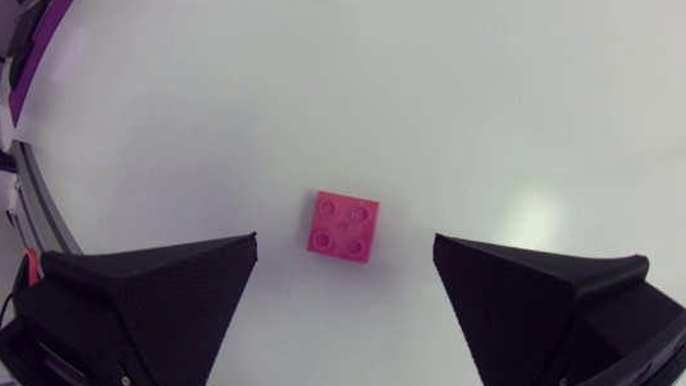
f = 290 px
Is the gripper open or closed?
The gripper is open.
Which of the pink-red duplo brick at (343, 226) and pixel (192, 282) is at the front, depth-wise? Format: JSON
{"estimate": "pixel (192, 282)"}
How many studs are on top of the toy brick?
There are four studs on top of the brick.
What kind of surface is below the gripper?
A smooth, shiny white surface
